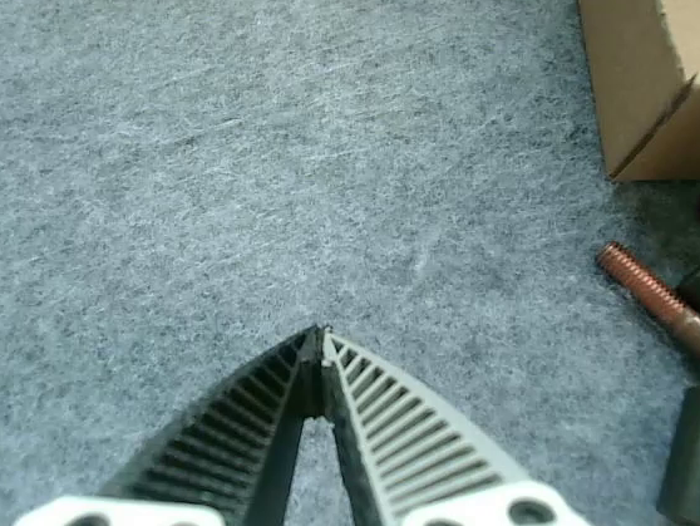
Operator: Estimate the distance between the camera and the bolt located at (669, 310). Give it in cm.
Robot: approximately 15.8 cm
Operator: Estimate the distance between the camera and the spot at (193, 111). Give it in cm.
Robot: approximately 19.9 cm
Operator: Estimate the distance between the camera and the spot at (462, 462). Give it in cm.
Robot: approximately 8.7 cm
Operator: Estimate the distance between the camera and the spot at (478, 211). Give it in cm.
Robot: approximately 17.9 cm
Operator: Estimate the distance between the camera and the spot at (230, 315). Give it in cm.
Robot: approximately 17.4 cm
